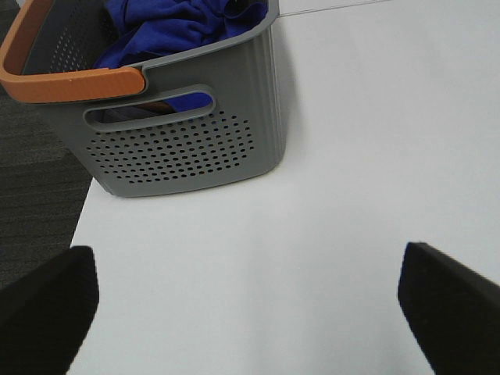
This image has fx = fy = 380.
Query: How far away along the pointing direction is the grey basket at (187, 148) from the gripper fingertips? Answer in a sentence.
Result: Along the gripper's pointing direction, the grey basket at (187, 148) lies ahead of the fingertips by 27.9 cm.
Query: How far away along the pointing direction is the orange handle at (70, 82) from the gripper fingertips? Answer in a sentence.
Result: Along the gripper's pointing direction, the orange handle at (70, 82) lies ahead of the fingertips by 21.9 cm.
Query: What side-to-side motion aligns the claw with the orange handle at (70, 82)? Answer in a sentence.
Result: The arm's lateral step to align the jaws with the orange handle at (70, 82) is 14.0 cm left.
Query: Left or right: which way must the jaws travel to line up with the grey basket at (187, 148)? Answer in a sentence.
Result: The grey basket at (187, 148) lies to the gripper's left.
Query: vertical distance from gripper axis to the orange handle at (70, 82) (end-effector frame)? Answer in a sentence.
Result: The up/down offset of the orange handle at (70, 82) from the tool axis, in the end effector's frame, is 2.8 cm up.
